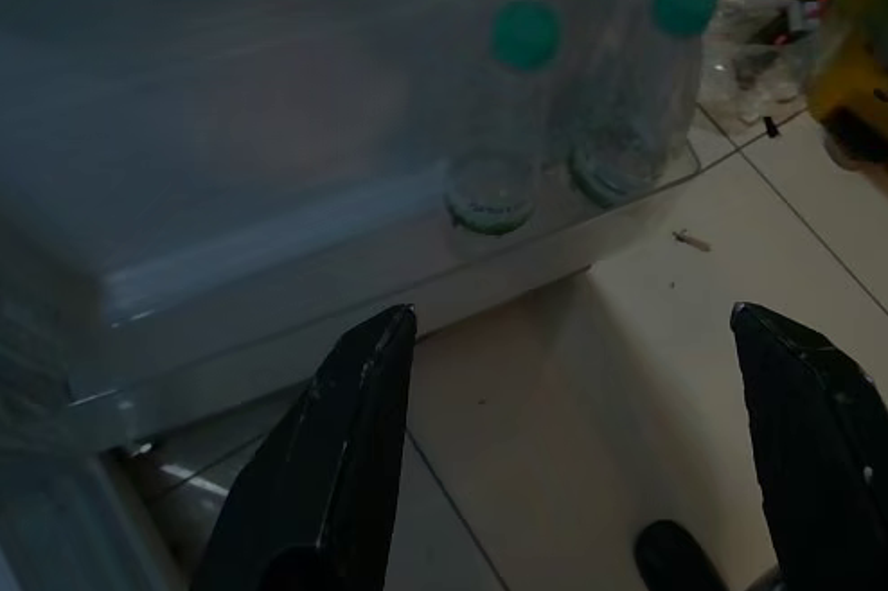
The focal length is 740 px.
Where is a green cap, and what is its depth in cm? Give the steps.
Pixel: (525, 27)
Edge pixels: (525, 0), (525, 69)
Apparent size = 69 - 0 = 69 px
Physical size: about 2.8 cm
Depth = focal length * physical size / apparent size = 740 * 2.8 / 69 = 30.0 cm
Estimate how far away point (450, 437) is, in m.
0.718
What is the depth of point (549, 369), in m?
0.764
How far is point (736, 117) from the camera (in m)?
0.934
